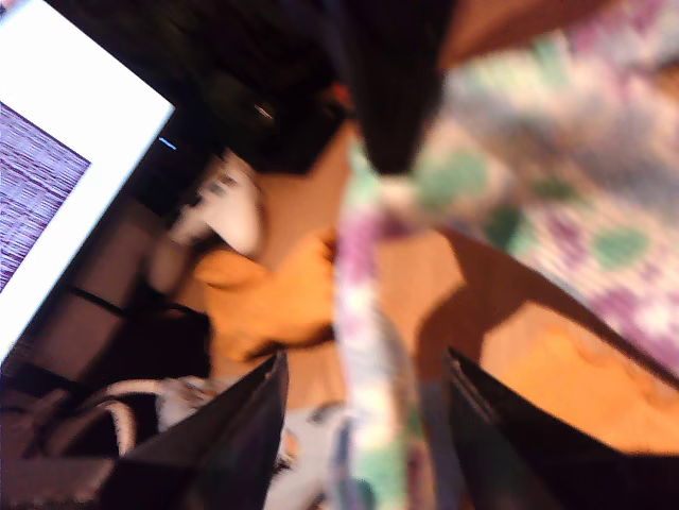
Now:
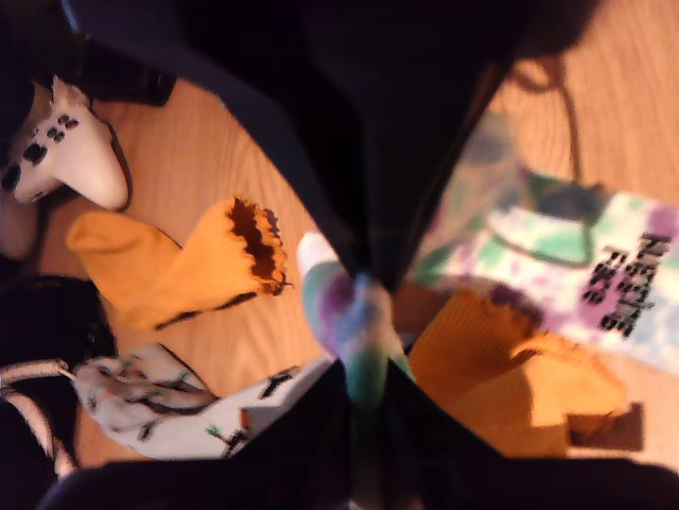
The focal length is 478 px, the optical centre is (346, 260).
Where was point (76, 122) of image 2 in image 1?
[235, 182]
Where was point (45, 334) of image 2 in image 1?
[159, 356]
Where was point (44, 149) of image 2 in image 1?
[204, 200]
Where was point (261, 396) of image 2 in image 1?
[310, 420]
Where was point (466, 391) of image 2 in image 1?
hidden
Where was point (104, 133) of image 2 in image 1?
[255, 194]
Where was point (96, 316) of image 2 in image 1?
[203, 345]
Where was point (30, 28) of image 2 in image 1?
[221, 112]
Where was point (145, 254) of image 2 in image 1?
[256, 292]
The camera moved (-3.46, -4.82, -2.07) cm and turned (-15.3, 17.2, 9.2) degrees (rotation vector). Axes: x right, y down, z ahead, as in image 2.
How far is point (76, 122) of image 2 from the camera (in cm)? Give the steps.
Same point in image 1: (235, 182)
Lens distortion: small
Without the rotation = (235, 182) rotated by (15.3, -17.2, -9.2) degrees = (22, 57)
Parallax in y = 57 - 122 = -65 px
Pixels from centre = 57 - 260 = -203 px
Depth = (focal length · move down - pixels from centre · move ahead) / parallax = (478 · (-4.82) - (-203) · (-2.07)) / (-65) = (-2303.96 - 420.21) / (-65) = -2724.17 / (-65) = 41.9 cm
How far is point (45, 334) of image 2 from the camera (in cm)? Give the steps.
Same point in image 1: (159, 356)
Lens distortion: small
Without the rotation = (159, 356) rotated by (15.3, -17.2, -9.2) degrees = (-15, 278)
Parallax in x = -15 - 45 = -60 px
Pixels from centre = -15 - 346 = -361 px
Depth = (focal length · move right - pixels from centre · move ahead) / parallax = (478 · (-3.46) - (-361) · (-2.07)) / (-60) = (-1653.88 - 747.27) / (-60) = -2401.15 / (-60) = 40.0 cm
